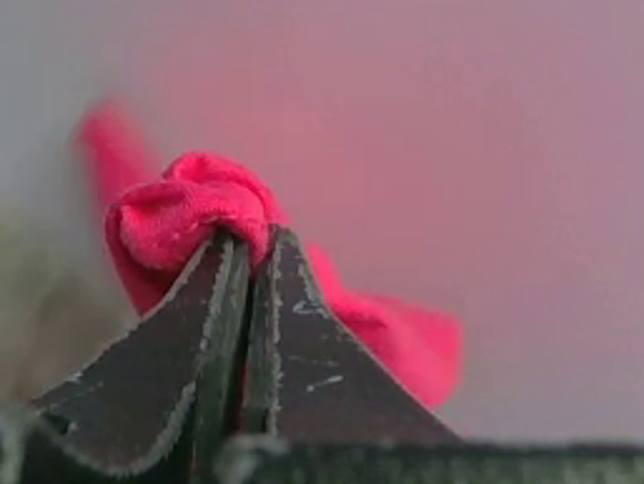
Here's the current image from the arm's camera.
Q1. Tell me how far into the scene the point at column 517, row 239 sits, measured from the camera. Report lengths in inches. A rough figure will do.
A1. 26 in.

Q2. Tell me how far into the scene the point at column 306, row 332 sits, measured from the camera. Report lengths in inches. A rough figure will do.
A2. 4 in.

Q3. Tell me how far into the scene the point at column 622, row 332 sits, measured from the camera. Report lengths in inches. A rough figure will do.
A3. 27 in.

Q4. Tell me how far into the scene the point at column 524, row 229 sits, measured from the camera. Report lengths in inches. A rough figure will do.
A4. 25 in.

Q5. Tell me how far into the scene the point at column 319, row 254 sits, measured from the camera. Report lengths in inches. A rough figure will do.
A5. 27 in.

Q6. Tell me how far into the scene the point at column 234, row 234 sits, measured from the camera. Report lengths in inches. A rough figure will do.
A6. 5 in.

